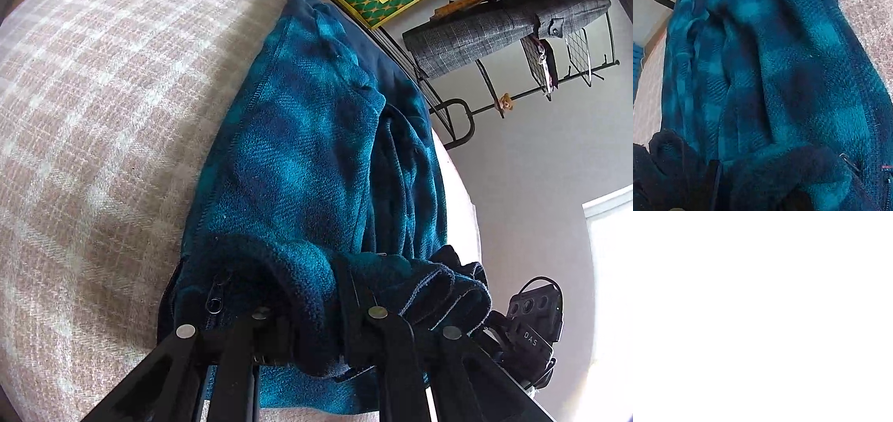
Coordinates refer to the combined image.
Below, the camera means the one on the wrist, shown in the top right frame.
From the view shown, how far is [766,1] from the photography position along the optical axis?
179 millimetres

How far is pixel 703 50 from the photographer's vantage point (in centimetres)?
25.2

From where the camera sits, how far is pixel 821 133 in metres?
0.129

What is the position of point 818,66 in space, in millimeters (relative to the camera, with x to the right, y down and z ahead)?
(31, -22, 138)

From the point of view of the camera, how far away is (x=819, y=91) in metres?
0.135

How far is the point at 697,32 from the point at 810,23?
170 millimetres

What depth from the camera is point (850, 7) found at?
0.168m

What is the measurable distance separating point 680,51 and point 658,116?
187 millimetres

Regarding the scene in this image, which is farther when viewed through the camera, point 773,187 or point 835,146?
point 835,146

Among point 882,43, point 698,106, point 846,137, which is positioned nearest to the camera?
point 846,137

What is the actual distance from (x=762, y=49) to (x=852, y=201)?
0.367 ft

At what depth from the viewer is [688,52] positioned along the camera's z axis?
0.273 metres

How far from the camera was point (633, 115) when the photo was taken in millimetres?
598

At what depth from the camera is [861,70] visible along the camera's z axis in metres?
0.125

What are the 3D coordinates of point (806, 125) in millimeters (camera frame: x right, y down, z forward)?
(24, 11, 136)

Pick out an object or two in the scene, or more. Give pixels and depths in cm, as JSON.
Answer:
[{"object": "jacket", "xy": [773, 74], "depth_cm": 15.7}]

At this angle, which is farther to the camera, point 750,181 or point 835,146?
point 835,146

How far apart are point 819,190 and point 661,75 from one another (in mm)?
450
